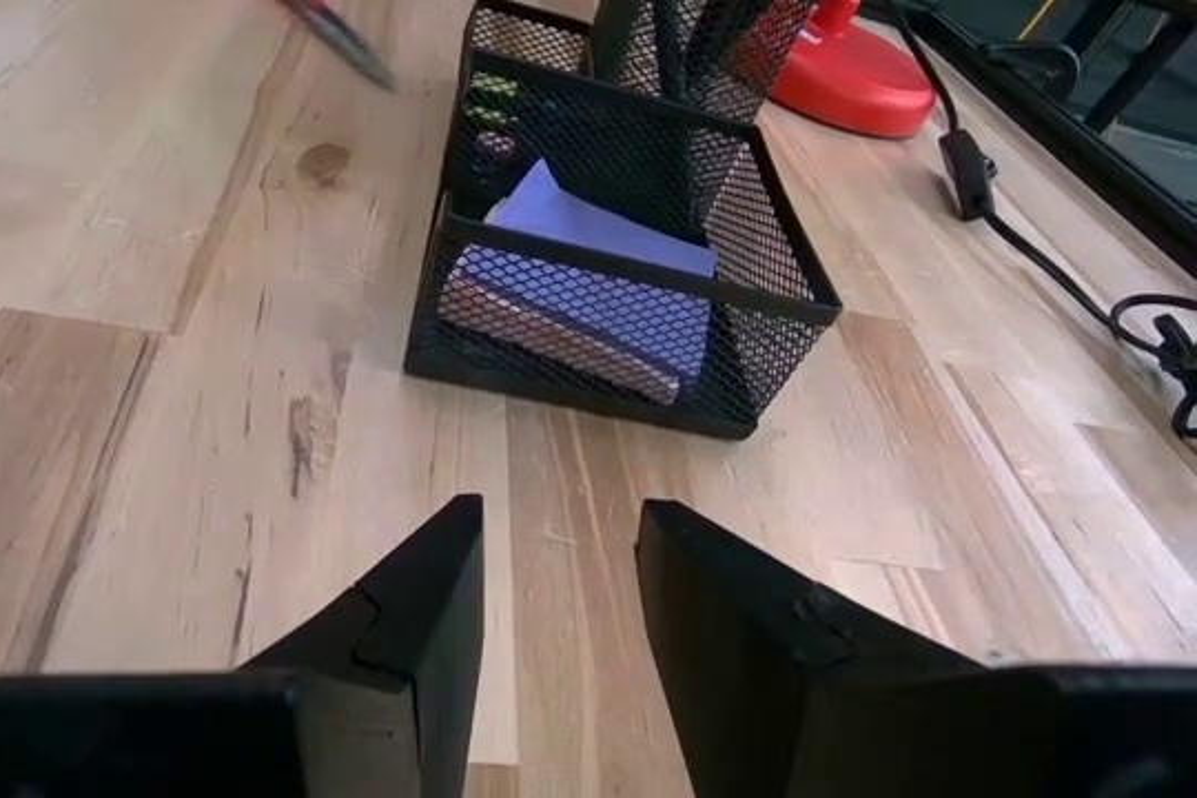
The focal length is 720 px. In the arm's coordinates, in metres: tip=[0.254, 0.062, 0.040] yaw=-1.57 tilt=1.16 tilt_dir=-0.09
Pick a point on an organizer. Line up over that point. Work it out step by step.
Organizer: at (559, 322)
Going straight down, the gripper lands at: (492, 680)
Gap right in the image ≈ 0.011 m
Gap up in the image ≈ 0.087 m
Image right, in the arm's axes = (cos(yaw), sin(yaw)) = (cos(-1.57), sin(-1.57)) = (0.001, -1.000)
Image up, in the arm's axes = (-sin(yaw), cos(yaw)) = (1.000, 0.001)
Move = gap right * image right + gap up * image up = 0.011 * (0.001, -1.000) + 0.087 * (1.000, 0.001) = (0.087, -0.011) m
New position = tip + move = (0.254, 0.062) + (0.087, -0.011) = (0.341, 0.051) m
Distance to move = sqrt(0.087^2 + (-0.011)^2) = 0.088 m
Already lined up (within 0.02 m)? 0.088 >= 0.02, so no
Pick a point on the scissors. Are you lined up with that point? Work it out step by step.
Scissors: at (338, 34)
Going straight down, the gripper lands at: (492, 680)
Gap right in the image ≈ -0.083 m
Gap up in the image ≈ 0.301 m
Image right, in the arm's axes = (cos(yaw), sin(yaw)) = (cos(-1.57), sin(-1.57)) = (0.001, -1.000)
Image up, in the arm's axes = (-sin(yaw), cos(yaw)) = (1.000, 0.001)
Move = gap right * image right + gap up * image up = -0.083 * (0.001, -1.000) + 0.301 * (1.000, 0.001) = (0.301, 0.083) m
New position = tip + move = (0.254, 0.062) + (0.301, 0.083) = (0.555, 0.145) m
Distance to move = sqrt(0.301^2 + 0.083^2) = 0.312 m
Lined up (within 0.02 m)? 0.312 >= 0.02, so no
